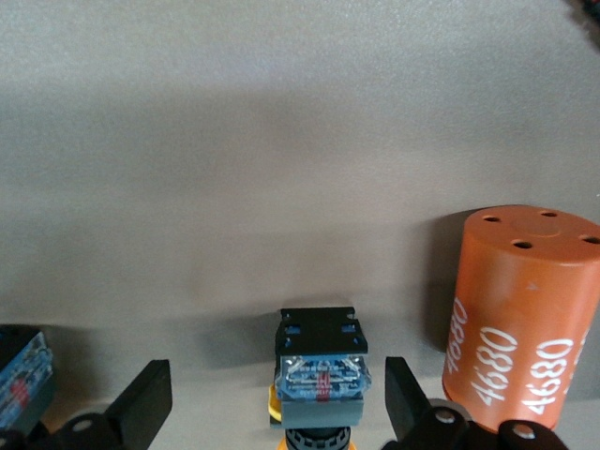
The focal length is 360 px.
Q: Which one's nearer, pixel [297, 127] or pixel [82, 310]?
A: pixel [297, 127]
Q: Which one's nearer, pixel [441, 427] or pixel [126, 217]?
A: pixel [441, 427]
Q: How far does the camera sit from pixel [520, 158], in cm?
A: 13.5
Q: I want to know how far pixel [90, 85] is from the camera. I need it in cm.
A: 11.6
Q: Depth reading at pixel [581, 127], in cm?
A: 13.1
